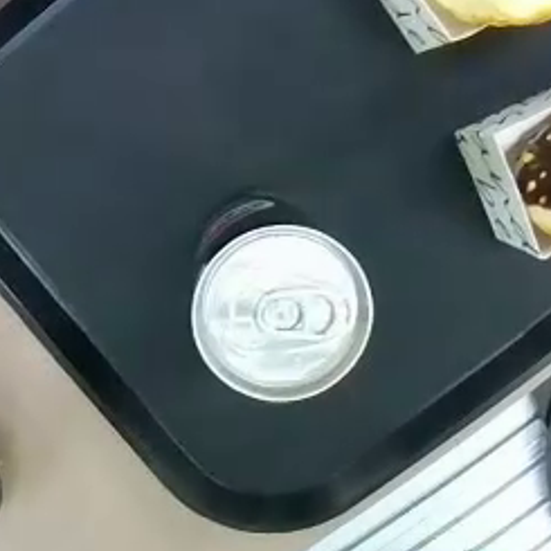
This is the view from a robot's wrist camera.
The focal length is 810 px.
the greyer can at (284, 293) how wide
[cm] Reply in plain English.
Close to 5.2 centimetres.
At what distance from the camera does the greyer can at (284, 293) appear in cm? Reply in plain English.
About 22.8 centimetres from the camera.
